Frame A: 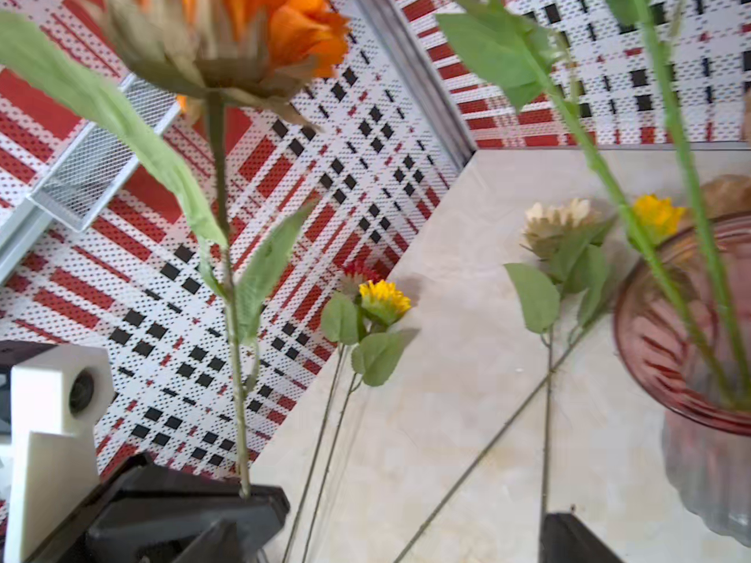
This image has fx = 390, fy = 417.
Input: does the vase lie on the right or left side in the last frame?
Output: right
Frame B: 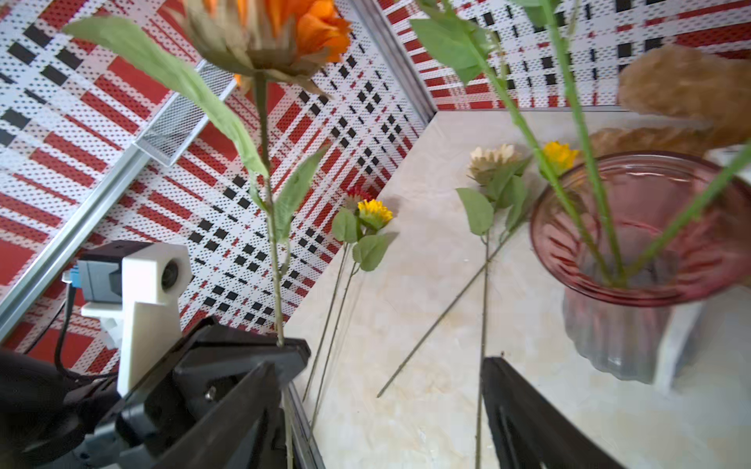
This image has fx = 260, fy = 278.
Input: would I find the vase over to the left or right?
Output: right
